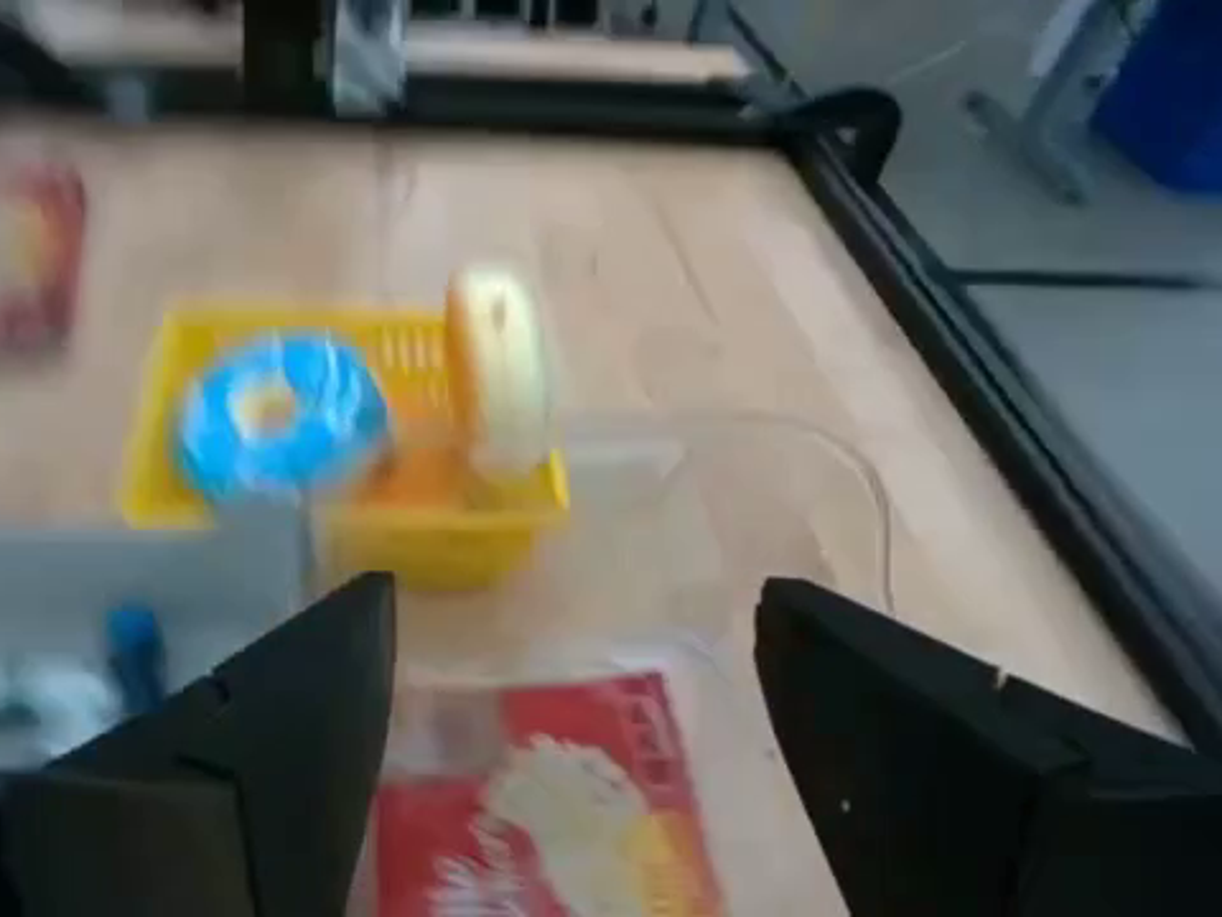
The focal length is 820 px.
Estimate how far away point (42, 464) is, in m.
0.34
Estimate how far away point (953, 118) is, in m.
2.66
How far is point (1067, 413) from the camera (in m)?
1.75
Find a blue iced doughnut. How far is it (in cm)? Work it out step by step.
Pixel: (281, 424)
Endpoints: (178, 449), (374, 384)
Apparent size = sqrt((374 - 178)**2 + (449 - 384)**2) = 206 px
Real size ~ 7.4 cm
Distance from the camera = focal length * real size / apparent size = 820 * 7.4 / 206 = 29.5 cm
